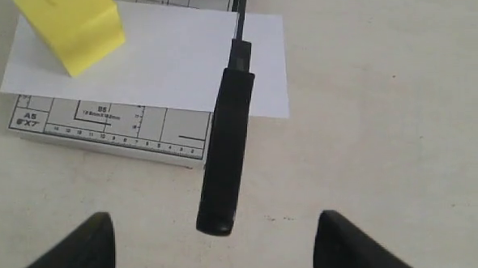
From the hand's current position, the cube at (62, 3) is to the left.
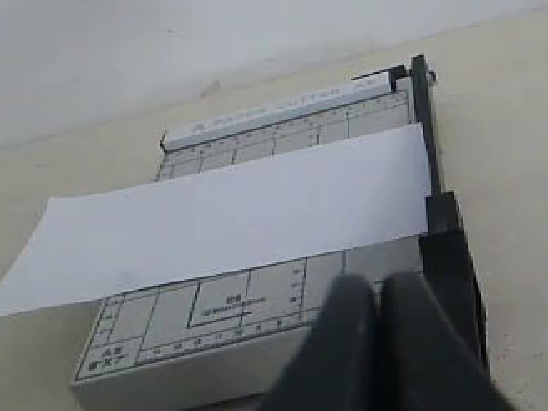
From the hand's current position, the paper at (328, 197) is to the left.
